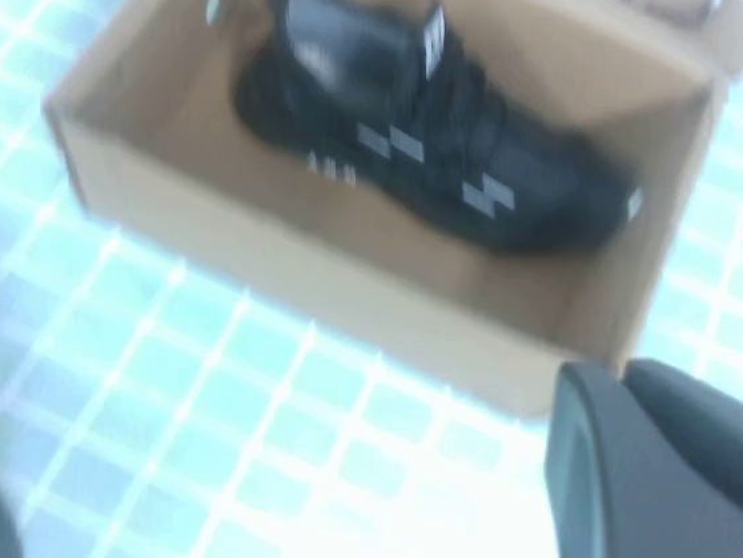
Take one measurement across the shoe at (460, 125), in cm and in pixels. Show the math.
Actual span ~ 24.9 cm
Edges: (270, 37), (636, 207)
Span in pixels = sqrt((636 - 270)**2 + (207 - 37)**2) = 404 px
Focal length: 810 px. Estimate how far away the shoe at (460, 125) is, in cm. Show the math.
Depth = focal length * actual span / span in pixels = 810 * 24.9 / 404 = 49.9 cm
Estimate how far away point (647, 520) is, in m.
0.075
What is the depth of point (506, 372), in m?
0.458
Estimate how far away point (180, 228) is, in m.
0.484
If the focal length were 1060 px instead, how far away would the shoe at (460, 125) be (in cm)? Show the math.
Depth = focal length * actual span / span in pixels = 1060 * 24.9 / 404 = 65.3 cm
